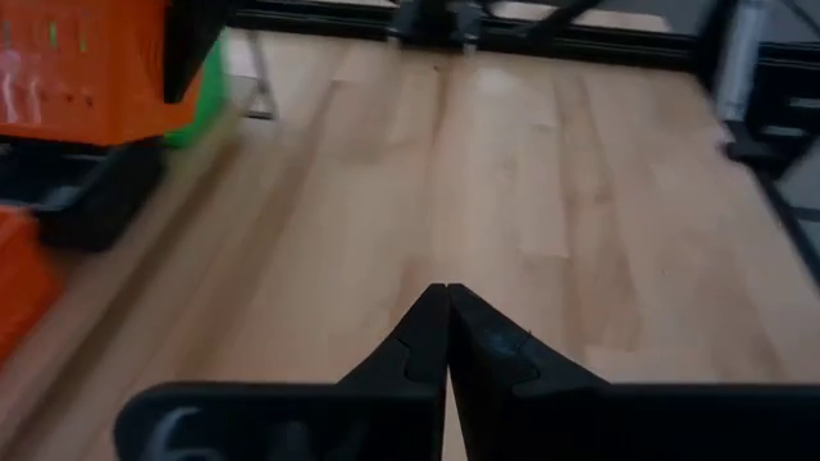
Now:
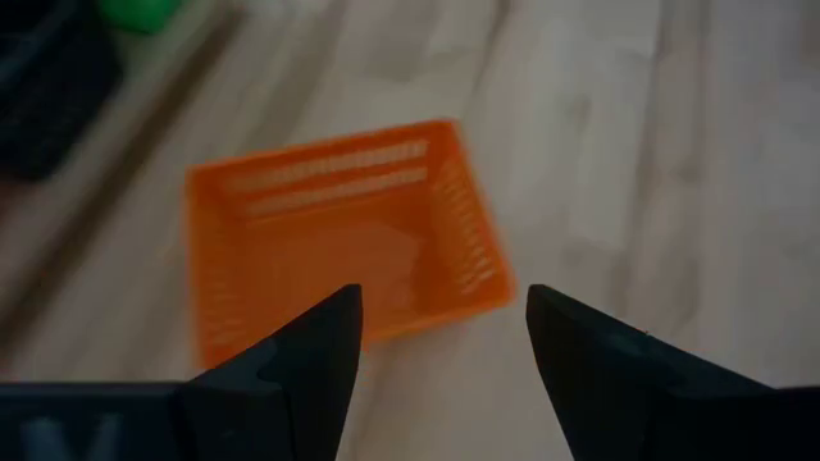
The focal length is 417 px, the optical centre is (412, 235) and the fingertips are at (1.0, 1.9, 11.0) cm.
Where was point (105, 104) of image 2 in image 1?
[151, 195]
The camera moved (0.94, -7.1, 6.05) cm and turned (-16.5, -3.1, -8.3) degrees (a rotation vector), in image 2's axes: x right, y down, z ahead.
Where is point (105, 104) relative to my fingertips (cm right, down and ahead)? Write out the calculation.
Match in image 1: (151, 195)
Lens distortion: small
Without the rotation = (151, 195) rotated by (16.5, 3.1, 8.3) degrees = (179, 31)
Disparity in x = 179 − 105 = 74 px
Pixels from centre = 179 − 412 = -233 px
Depth = (focal length × move right − pixels from centre × move ahead) / disparity = (417 × 0.94 − (-233) × 6.05) / 74 = (391.98 − (-1409.65)) / 74 = 1801.63 / 74 = 24.3 cm
Right of the camera ≈ -18.2 cm
Down from the camera ≈ -7.8 cm
From the fingertips = (right, down, depth) − fingertips = (-18.2, -7.8, 24.3) − (1.0, 1.9, 11.0) = (-19.2, -9.7, 13.3) cm
Is that point where the fingertips would close? no
